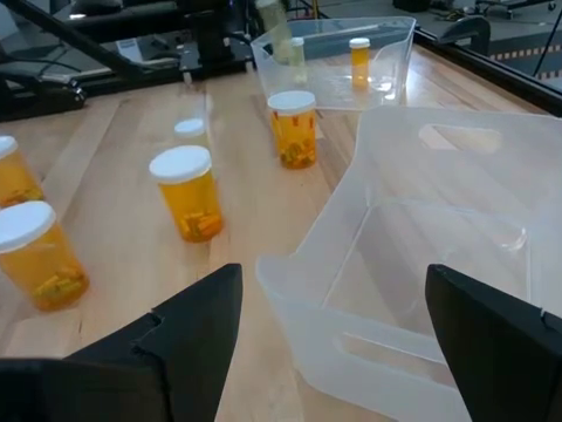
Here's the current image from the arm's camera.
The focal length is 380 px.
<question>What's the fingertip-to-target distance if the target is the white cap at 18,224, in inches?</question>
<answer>roughly 8.8 inches</answer>
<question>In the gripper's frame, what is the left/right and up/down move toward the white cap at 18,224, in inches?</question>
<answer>left 7.4 inches, down 1.3 inches</answer>
